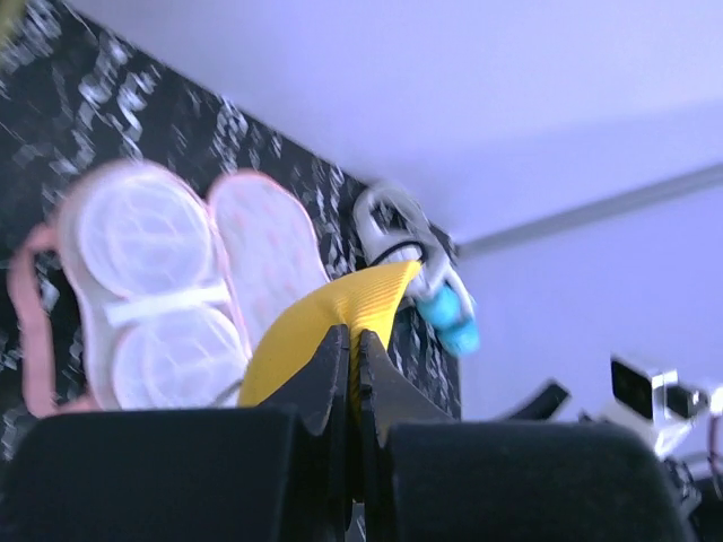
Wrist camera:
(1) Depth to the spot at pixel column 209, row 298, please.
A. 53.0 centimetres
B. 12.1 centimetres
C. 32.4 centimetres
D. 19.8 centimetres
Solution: A
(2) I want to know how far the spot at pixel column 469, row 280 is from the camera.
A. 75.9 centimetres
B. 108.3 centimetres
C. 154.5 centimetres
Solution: B
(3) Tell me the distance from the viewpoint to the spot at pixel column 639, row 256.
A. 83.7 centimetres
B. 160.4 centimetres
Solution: A
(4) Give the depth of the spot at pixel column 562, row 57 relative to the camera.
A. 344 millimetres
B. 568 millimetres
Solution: B
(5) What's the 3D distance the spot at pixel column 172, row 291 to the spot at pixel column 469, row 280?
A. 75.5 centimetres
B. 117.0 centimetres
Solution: A
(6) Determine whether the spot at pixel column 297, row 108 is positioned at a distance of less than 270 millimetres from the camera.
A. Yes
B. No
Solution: B
